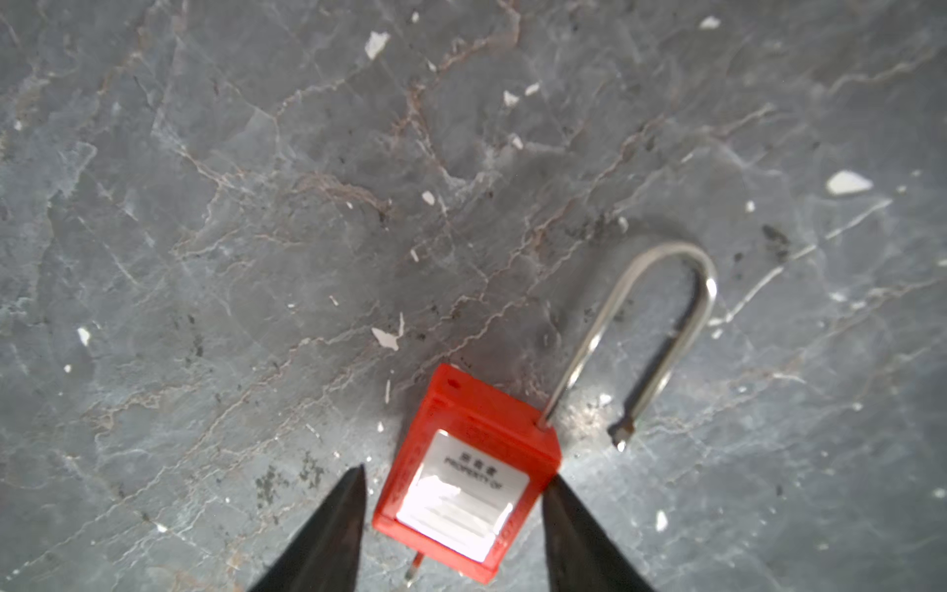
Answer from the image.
Suppose the shackle at pixel (x=695, y=255) slid a tiny bit right within the picture. Would its on-screen distance from the open-shackle padlock at pixel (x=478, y=459) grow?

Yes

If this photo were rotated a quarter turn counterclockwise, would the open-shackle padlock at pixel (x=478, y=459) end up below or above the shackle at pixel (x=695, y=255)?

Below

If the items were numbered upward starting from the bottom of the picture, which of the open-shackle padlock at pixel (x=478, y=459) or the shackle at pixel (x=695, y=255) gets the smaller number?

The open-shackle padlock

